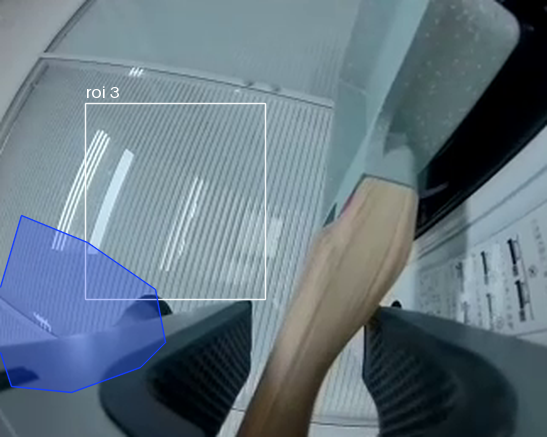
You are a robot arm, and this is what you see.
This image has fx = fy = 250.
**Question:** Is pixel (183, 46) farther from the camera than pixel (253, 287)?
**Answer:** yep

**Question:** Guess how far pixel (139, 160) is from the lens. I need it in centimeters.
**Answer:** 87.5 cm

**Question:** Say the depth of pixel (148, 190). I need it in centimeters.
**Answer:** 85.5 cm

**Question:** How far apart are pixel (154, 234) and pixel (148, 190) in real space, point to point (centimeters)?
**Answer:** 15.4 cm

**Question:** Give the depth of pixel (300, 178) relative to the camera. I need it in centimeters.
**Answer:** 83.5 cm

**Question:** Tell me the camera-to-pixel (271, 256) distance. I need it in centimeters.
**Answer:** 79.9 cm

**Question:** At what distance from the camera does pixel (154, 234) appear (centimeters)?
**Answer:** 82.9 cm

